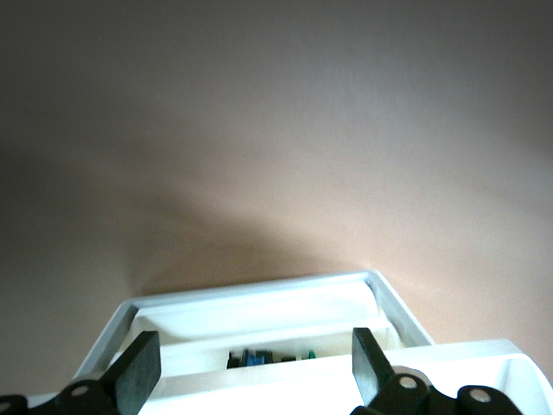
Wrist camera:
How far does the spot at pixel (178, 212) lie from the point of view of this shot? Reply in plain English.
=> The distance between the lens and the spot at pixel (178, 212) is 34.3 centimeters.
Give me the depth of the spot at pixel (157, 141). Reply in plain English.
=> Measured from the camera, the spot at pixel (157, 141) is 31.8 centimeters away.
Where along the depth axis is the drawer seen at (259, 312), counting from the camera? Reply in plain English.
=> In this image, the depth of the drawer seen at (259, 312) is roughly 35.3 centimeters.
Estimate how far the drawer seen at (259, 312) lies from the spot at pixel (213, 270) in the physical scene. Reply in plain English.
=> The segment joining the spot at pixel (213, 270) and the drawer seen at (259, 312) has a length of 6.8 centimeters.
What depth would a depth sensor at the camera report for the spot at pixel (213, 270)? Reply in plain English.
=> The camera depth at the spot at pixel (213, 270) is 36.7 centimeters.
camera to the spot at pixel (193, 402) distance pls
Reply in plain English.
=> Judging by eye, the spot at pixel (193, 402) is 18.4 centimeters from the camera.
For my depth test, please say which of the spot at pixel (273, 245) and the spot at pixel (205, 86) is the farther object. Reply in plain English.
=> Between the spot at pixel (273, 245) and the spot at pixel (205, 86), the one lying at greater depth is the spot at pixel (273, 245).
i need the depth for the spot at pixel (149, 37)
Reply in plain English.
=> The camera sees the spot at pixel (149, 37) at a depth of 28.9 centimeters.
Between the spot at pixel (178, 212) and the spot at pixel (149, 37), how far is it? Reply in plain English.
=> The distance of the spot at pixel (149, 37) from the spot at pixel (178, 212) is about 16.2 centimeters.
